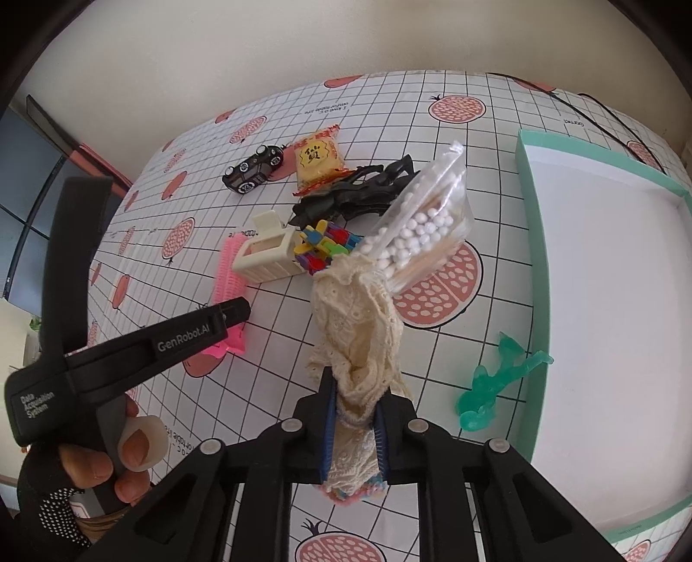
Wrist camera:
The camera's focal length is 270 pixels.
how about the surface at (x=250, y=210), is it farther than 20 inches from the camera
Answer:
No
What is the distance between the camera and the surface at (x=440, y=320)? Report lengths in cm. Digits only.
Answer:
16.0
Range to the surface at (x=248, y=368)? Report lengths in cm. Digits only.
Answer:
19.4
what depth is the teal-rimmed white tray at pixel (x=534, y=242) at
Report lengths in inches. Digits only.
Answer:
5.5
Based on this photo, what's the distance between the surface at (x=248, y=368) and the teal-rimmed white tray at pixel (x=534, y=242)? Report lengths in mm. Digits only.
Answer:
227
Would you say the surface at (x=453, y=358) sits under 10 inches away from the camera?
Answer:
Yes
